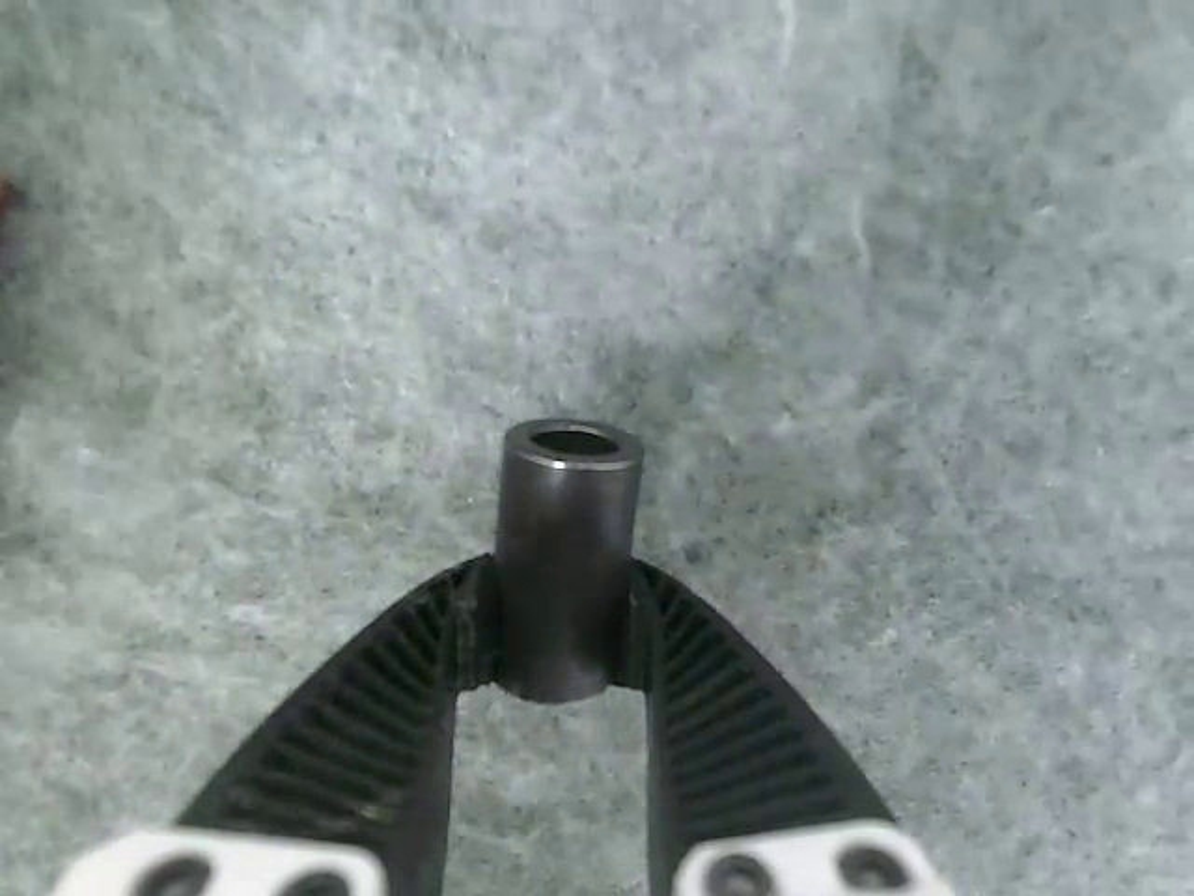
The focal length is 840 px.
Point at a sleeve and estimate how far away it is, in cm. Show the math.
Location: (566, 551)
Edges: (552, 702), (575, 421)
Size in the image = √((575 - 552)² + (702 - 421)²) = 282 px
Actual size ≈ 4.0 cm
Depth = focal length · actual size / size in the image = 840 · 4.0 / 282 = 11.9 cm
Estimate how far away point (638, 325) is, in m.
0.132
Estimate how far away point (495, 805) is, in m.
0.144
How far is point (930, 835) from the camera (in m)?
0.154
